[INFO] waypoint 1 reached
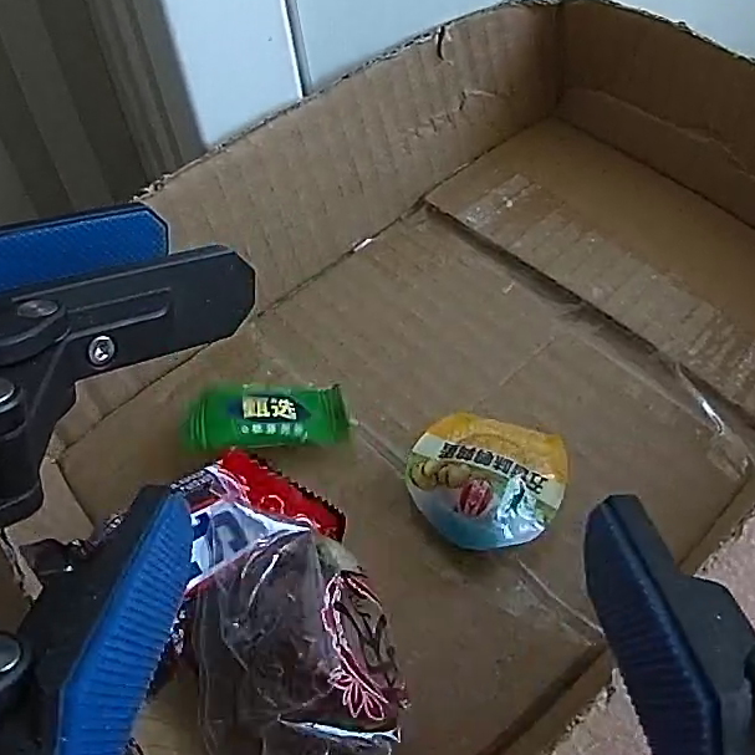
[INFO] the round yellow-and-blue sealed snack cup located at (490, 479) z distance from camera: 18.7 cm
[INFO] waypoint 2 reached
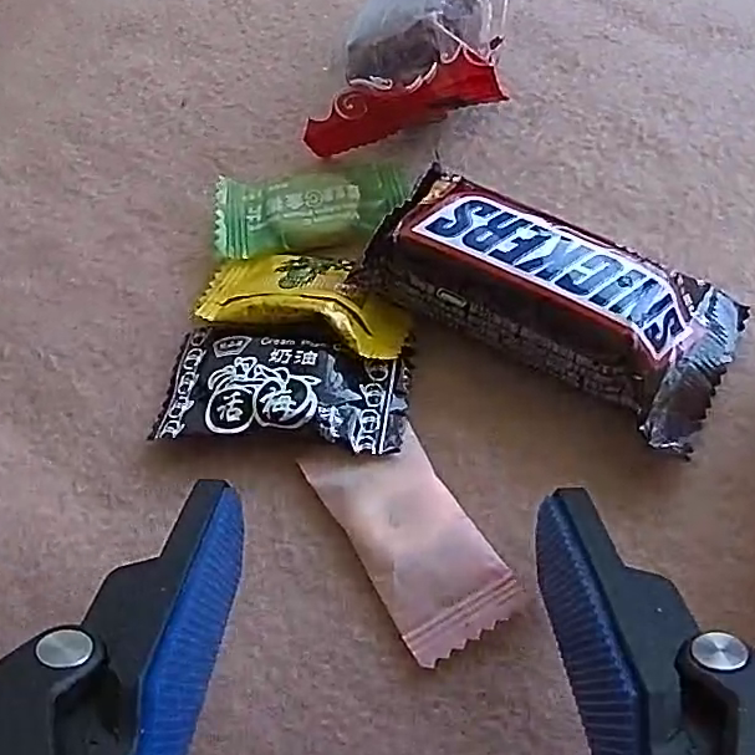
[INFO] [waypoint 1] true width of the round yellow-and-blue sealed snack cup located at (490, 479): 4.1 cm
